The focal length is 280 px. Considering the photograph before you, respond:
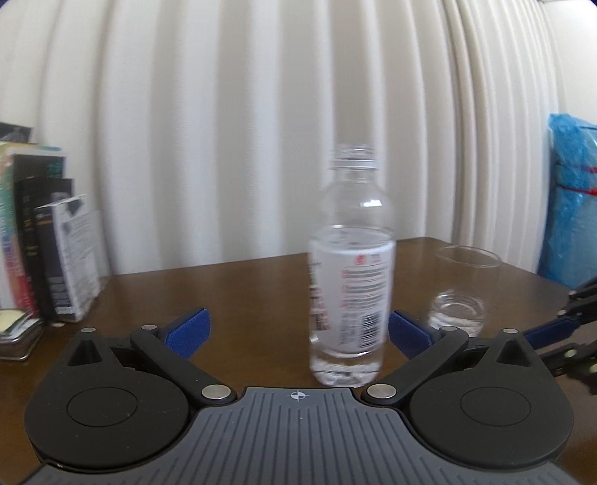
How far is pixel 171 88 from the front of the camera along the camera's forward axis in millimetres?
410

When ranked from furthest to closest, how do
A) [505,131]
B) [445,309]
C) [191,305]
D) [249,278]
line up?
1. [505,131]
2. [249,278]
3. [191,305]
4. [445,309]

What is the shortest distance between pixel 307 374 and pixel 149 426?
7.52 inches

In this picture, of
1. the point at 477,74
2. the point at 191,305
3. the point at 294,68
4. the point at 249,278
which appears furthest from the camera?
the point at 477,74

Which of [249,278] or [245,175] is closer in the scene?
[249,278]

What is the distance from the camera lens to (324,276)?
0.175m

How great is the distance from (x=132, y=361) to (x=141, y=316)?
265 millimetres

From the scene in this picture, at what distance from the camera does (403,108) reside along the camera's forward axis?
1.926 feet

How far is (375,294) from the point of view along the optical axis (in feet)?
0.573

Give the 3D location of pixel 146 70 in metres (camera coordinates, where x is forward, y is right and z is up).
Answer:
(0.382, -0.273, 0.317)

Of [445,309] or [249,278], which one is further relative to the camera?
[249,278]

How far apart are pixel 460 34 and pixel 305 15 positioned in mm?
473

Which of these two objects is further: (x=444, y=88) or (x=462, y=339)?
(x=444, y=88)

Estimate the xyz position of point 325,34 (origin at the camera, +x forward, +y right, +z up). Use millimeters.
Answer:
(488, 64, 462)

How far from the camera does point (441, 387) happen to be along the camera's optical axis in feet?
0.188

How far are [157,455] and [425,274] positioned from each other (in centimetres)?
45.8

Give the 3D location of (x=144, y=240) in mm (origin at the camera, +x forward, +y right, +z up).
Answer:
(456, -277, 7)

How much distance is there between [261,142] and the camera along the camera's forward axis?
0.502 metres

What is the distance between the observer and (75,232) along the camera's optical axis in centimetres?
27.4

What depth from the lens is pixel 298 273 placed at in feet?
1.481

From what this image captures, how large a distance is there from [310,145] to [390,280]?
1.435 ft

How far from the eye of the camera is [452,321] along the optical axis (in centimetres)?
24.2

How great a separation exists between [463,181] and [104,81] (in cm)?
86.9
